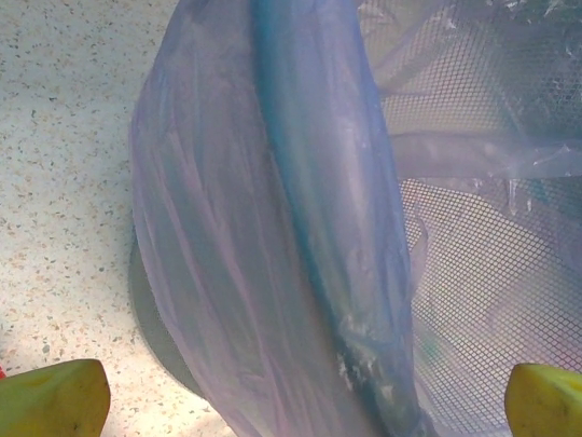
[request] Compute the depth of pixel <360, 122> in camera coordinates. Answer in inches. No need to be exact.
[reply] I'd estimate 3 in.
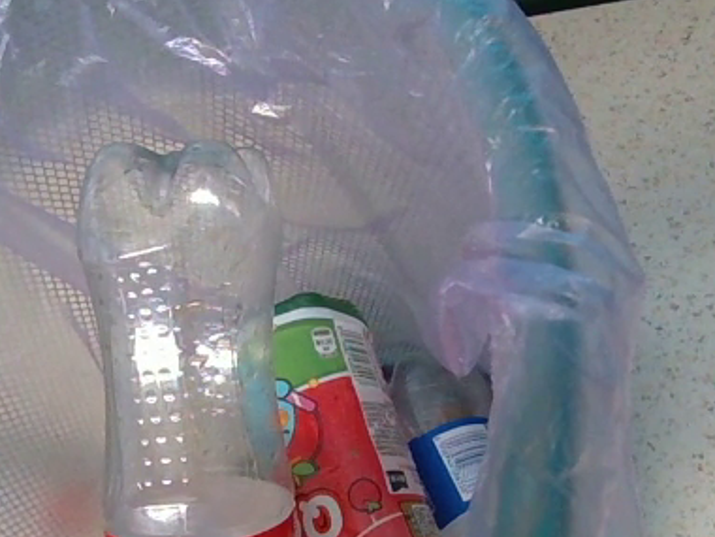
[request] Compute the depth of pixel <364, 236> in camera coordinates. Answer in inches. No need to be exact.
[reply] I'd estimate 12 in.
